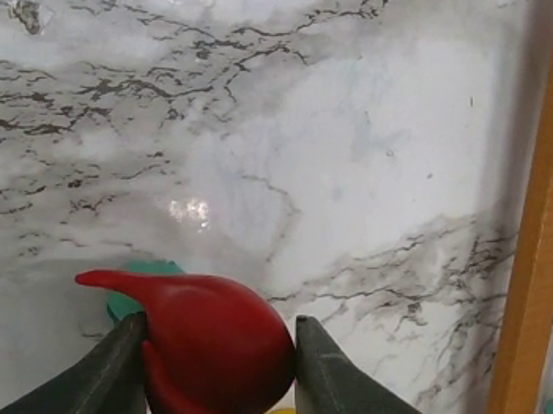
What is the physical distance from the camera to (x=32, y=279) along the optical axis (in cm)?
14.7

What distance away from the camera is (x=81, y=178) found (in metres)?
0.147

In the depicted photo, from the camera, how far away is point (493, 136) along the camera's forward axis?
0.222m

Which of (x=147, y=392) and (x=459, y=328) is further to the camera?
(x=459, y=328)

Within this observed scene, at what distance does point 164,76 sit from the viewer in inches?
5.96

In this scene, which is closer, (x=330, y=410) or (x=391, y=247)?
(x=330, y=410)

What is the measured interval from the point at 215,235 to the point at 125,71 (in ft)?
0.166

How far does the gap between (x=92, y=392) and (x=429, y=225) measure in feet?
0.492

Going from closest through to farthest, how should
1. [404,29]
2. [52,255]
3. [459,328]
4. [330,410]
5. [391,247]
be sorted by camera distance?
[330,410], [52,255], [404,29], [391,247], [459,328]

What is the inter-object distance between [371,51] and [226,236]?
0.068 m

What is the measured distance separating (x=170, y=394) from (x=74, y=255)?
48mm

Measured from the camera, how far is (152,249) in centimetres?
16.2

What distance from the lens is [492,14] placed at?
0.672ft

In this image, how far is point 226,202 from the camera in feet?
0.559

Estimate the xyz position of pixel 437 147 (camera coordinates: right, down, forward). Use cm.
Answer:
(5.3, -1.9, 20.8)

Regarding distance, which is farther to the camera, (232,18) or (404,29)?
(404,29)

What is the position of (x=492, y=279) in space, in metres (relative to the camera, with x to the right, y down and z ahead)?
(0.085, 0.029, 0.245)

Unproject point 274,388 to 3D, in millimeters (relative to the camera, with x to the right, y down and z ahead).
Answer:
(0, 39, 130)

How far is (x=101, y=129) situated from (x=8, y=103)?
22mm

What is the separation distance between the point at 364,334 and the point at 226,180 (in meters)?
0.083

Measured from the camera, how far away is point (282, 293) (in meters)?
0.190

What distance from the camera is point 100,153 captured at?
148 mm

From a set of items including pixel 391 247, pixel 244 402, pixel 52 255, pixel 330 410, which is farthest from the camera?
pixel 391 247
